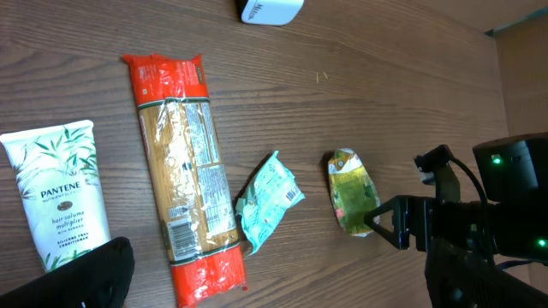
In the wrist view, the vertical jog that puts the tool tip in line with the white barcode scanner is 8 centimetres up.
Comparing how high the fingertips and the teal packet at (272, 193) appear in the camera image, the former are lower.
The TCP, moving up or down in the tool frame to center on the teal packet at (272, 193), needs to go 14 centimetres down.
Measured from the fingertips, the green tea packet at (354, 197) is 35 centimetres away.
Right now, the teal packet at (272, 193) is 28 centimetres from the gripper tips.
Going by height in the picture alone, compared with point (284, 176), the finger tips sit lower.
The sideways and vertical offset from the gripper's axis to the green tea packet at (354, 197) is 12 centimetres right and 17 centimetres down.
